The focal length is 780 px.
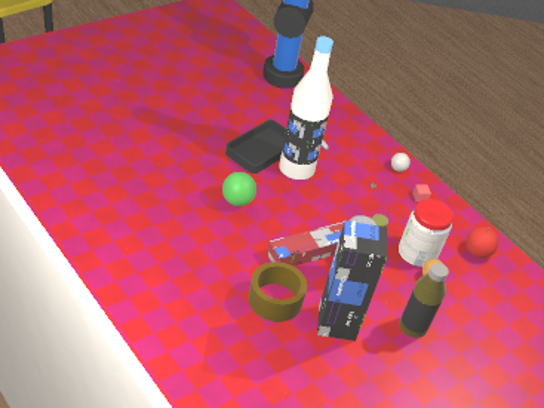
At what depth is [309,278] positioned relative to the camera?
1.430m

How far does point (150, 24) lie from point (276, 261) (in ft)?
2.713

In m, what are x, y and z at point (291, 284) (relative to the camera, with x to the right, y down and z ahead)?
(0.035, 0.144, 1.390)

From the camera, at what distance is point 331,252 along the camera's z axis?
1472 millimetres

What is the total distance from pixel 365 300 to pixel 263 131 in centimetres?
58.2

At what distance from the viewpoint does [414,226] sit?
144.0cm

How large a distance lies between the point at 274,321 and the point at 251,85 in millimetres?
694

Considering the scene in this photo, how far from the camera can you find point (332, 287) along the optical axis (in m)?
1.247

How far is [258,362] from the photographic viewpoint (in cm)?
127.5

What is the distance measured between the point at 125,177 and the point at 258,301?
41.6cm

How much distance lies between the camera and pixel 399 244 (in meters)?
1.512

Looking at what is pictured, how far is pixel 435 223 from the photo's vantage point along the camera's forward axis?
141.8cm

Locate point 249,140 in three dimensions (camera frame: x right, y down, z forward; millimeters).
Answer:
(-48, -135, 1692)

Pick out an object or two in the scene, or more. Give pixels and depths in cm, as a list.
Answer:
- bottle (309, 116): 151.8 cm
- jar (426, 232): 142.7 cm

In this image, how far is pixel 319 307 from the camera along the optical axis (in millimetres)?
1371
